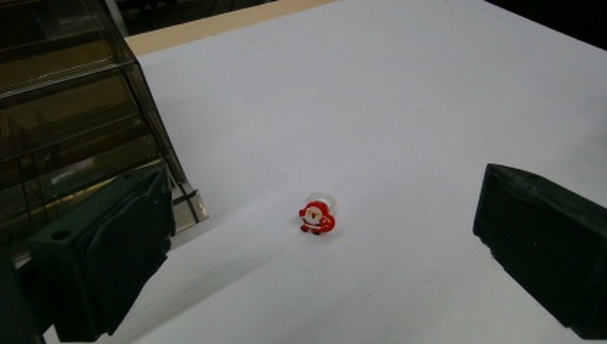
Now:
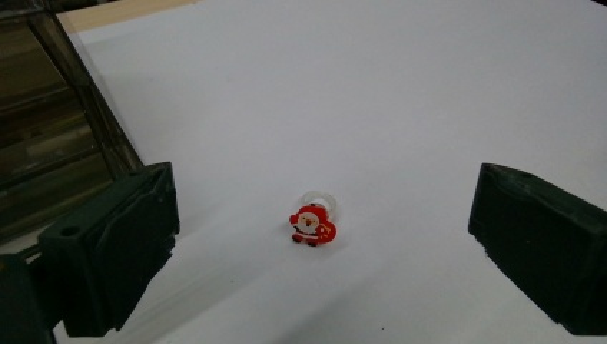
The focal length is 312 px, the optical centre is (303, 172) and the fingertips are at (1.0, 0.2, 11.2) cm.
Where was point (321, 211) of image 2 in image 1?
[323, 206]
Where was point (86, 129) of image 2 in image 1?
[147, 142]
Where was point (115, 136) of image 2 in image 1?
[164, 148]
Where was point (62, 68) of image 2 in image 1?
[137, 98]
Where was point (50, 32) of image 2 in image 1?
[135, 76]
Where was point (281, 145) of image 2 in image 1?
[291, 155]
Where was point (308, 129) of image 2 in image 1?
[314, 142]
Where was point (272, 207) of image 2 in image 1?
[285, 203]
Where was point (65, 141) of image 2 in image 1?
[128, 152]
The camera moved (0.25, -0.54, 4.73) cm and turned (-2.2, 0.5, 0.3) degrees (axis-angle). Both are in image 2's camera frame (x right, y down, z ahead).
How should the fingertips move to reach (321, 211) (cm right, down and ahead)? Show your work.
Same point in image 1: (323, 206)
Lens distortion: small
Without the rotation = (323, 206) rotated by (2.2, -0.5, -0.3) degrees = (320, 194)
Shift in y = 194 - 211 = -17 px
Pixels from centre = 194 - 172 = 22 px
Depth = (focal length · move down - pixels from centre · move ahead) / shift = (312 · (-0.54) - 22 · 4.73) / (-17) = (-168.48 - 104.06) / (-17) = -272.54 / (-17) = 16.0 cm
Right of the camera = (x - centre x) · depth / focal length = (321 - 303) · 16.0 / 312 = 0.9 cm
Down from the camera = (y - centre y) · depth / focal length = (211 - 172) · 16.0 / 312 = 2.0 cm
Offset = (right, down, depth) - fingertips = (0.9, 2.0, 16.0) - (1.0, 0.2, 11.2) = (-0.1, 1.8, 4.8) cm
If I closed now, would that point be between the fingertips? no
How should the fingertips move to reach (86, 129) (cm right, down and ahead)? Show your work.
Same point in image 1: (147, 142)
Lens distortion: small
Without the rotation = (147, 142) rotated by (2.2, -0.5, -0.3) degrees = (143, 131)
Shift in x = 143 - 86 = 57 px
Pixels from centre = 143 - 303 = -160 px
Depth = (focal length · move right - pixels from centre · move ahead) / shift = (312 · 0.25 - (-160) · 4.73) / 57 = (78 - (-756.8)) / 57 = 834.8 / 57 = 14.6 cm
Right of the camera = (x - centre x) · depth / focal length = (86 - 303) · 14.6 / 312 = -10.2 cm
Down from the camera = (y - centre y) · depth / focal length = (129 - 172) · 14.6 / 312 = -2.0 cm
Offset = (right, down, depth) - fingertips = (-10.2, -2.0, 14.6) - (1.0, 0.2, 11.2) = (-11.2, -2.2, 3.4) cm
If I closed now, would that point be between the fingertips? no
